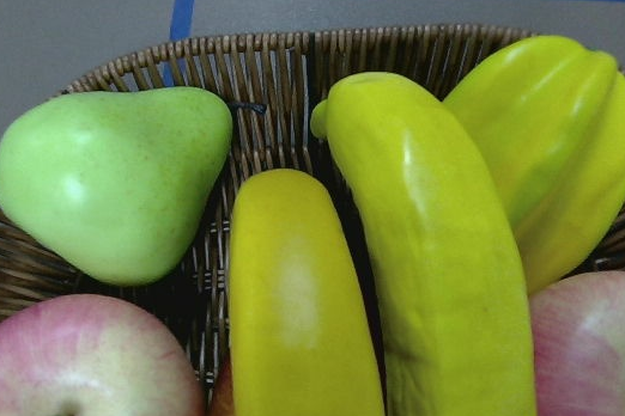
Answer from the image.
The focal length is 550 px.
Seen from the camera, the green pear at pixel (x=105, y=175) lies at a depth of 17.7 cm.
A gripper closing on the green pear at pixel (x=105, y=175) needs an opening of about 7.2 cm.
